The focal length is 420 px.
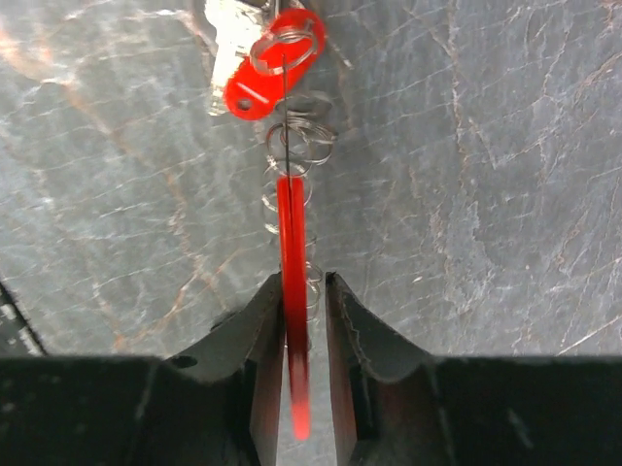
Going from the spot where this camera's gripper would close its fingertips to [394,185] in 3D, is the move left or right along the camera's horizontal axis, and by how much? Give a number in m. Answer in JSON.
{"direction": "right", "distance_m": 0.044}

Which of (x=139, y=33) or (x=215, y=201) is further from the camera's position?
(x=215, y=201)

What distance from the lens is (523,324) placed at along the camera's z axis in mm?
313

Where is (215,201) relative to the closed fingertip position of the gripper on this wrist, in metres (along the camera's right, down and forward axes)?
(-0.043, -0.032, 0.049)

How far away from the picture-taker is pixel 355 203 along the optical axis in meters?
0.214

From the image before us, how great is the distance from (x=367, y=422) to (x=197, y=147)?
15.0 cm

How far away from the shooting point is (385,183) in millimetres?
208

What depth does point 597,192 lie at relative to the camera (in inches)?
9.33

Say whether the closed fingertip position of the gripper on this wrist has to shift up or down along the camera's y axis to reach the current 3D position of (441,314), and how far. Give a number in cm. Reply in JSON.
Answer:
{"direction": "down", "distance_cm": 3.8}

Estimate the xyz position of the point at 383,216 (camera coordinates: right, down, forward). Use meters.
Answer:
(0.038, -0.008, 0.222)

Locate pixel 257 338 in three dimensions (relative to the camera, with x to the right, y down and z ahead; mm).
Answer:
(-11, 22, 87)

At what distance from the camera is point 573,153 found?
0.710 feet

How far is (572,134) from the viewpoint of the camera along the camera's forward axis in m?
0.209

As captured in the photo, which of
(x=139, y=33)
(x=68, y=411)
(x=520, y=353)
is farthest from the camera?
(x=520, y=353)

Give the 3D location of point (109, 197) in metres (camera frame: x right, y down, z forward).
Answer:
(-0.091, -0.016, 0.188)

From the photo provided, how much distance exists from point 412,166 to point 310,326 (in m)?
0.125

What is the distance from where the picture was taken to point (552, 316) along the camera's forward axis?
0.312 metres

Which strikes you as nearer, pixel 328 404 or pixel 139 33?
pixel 139 33

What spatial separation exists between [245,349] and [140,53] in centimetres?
12.4

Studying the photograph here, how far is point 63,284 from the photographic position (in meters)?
0.216

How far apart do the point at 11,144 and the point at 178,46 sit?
79 millimetres

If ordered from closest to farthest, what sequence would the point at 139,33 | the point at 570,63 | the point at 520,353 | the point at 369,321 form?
the point at 369,321 → the point at 139,33 → the point at 570,63 → the point at 520,353

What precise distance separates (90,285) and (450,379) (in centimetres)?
22.5

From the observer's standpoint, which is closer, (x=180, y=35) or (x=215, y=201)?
(x=180, y=35)

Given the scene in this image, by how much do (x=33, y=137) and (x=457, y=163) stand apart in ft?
0.616

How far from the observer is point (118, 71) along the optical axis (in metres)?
0.155

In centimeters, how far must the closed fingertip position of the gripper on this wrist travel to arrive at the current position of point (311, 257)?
8.3
